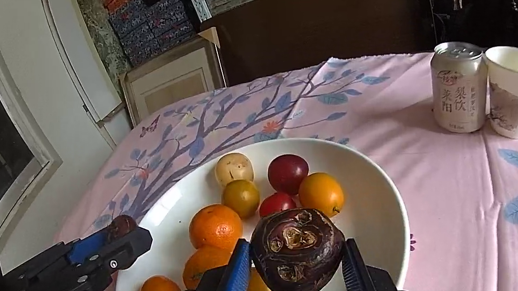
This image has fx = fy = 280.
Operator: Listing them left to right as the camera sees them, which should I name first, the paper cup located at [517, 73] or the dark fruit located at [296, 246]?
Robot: the dark fruit
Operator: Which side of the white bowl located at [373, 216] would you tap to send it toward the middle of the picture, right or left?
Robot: right
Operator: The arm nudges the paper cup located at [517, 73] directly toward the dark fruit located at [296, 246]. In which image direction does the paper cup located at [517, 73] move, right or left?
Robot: left
